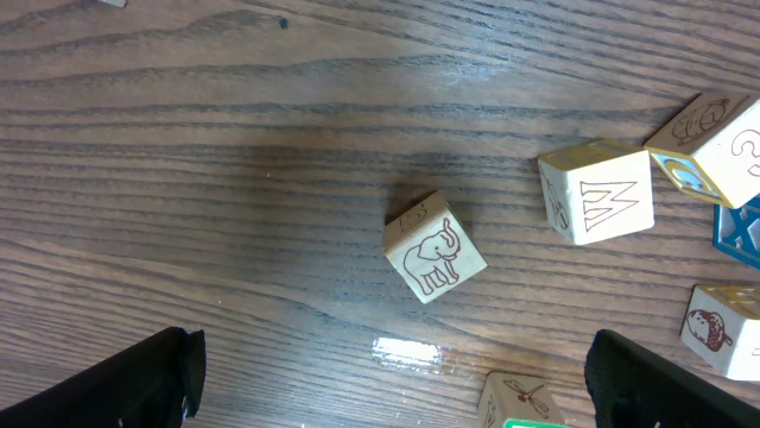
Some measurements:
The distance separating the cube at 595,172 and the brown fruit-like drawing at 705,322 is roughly 105mm.
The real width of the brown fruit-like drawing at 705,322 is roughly 15mm.
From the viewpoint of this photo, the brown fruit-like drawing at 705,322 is 177mm away.
